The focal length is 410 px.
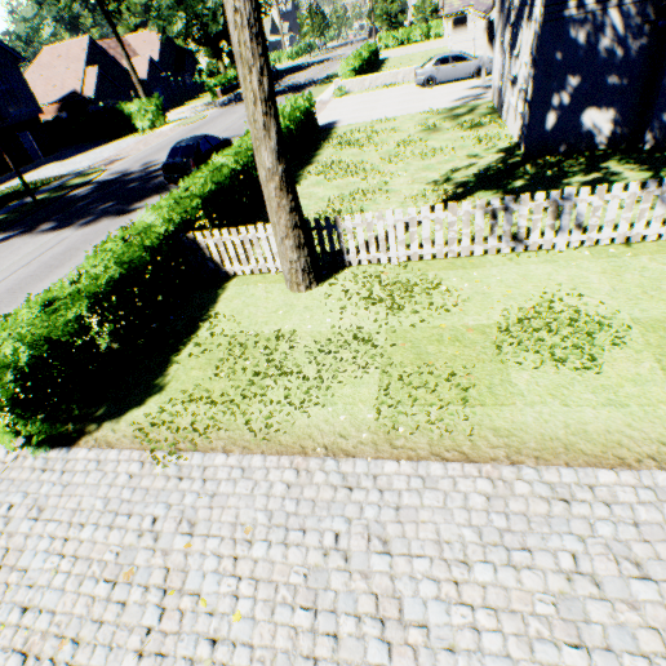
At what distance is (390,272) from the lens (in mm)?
9459

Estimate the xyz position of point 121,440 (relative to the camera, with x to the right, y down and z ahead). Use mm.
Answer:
(-3496, 1797, 6694)

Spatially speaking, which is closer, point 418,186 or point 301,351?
point 301,351

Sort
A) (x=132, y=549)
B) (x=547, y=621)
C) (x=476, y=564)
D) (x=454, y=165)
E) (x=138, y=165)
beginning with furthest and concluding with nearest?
(x=138, y=165) → (x=454, y=165) → (x=132, y=549) → (x=476, y=564) → (x=547, y=621)

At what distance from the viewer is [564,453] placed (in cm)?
513

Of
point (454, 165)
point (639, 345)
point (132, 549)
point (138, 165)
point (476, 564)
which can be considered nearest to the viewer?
point (476, 564)

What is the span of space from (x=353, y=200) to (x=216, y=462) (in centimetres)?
1020

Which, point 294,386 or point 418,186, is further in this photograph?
point 418,186

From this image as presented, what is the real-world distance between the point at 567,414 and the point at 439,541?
100 inches

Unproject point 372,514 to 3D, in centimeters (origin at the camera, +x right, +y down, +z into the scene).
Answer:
(47, 221, 492)

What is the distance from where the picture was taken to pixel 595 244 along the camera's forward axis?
8913 millimetres

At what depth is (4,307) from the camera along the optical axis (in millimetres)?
11993

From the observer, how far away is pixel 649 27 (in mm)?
11530

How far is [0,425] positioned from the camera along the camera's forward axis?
22.2 ft

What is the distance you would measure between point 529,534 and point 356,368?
356 cm

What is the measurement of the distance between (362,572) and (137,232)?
8.90 m

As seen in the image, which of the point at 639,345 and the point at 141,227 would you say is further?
the point at 141,227

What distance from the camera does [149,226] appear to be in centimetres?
981

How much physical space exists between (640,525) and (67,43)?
57.7 meters

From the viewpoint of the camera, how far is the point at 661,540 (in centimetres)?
416

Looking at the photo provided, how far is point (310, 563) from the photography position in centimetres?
457

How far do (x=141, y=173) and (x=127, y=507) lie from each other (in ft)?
74.4

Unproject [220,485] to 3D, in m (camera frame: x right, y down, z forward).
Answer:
(-1.58, 2.14, 5.63)
